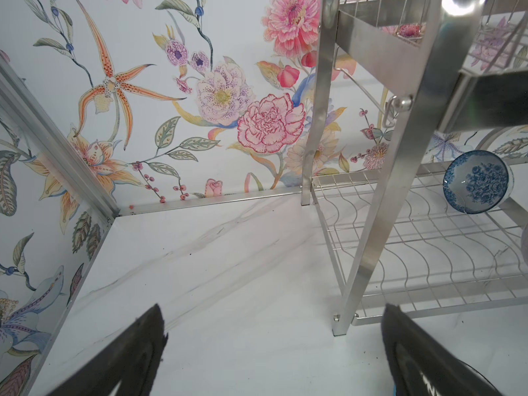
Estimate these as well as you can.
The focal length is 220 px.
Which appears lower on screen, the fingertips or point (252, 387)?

Point (252, 387).

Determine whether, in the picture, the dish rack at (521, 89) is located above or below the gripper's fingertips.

Above.

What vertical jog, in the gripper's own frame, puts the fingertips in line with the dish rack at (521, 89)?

3.2 inches up.

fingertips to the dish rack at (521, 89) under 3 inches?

Nope.

